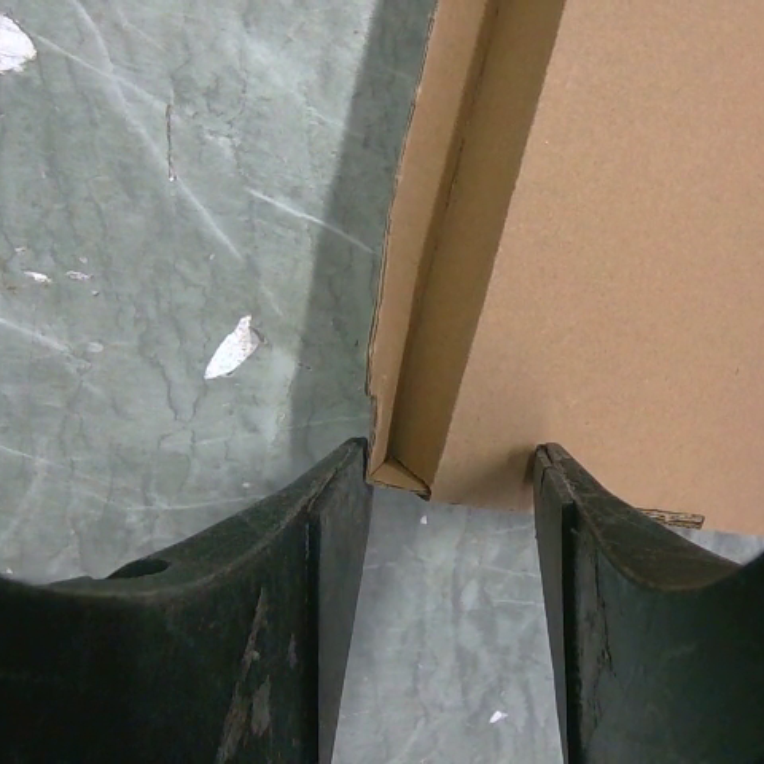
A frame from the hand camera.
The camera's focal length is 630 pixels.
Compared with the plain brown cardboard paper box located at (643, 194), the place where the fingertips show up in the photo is lower.
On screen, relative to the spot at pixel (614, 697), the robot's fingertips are higher.
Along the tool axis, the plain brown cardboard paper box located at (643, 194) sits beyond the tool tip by 0.046m.
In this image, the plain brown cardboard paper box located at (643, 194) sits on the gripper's right.
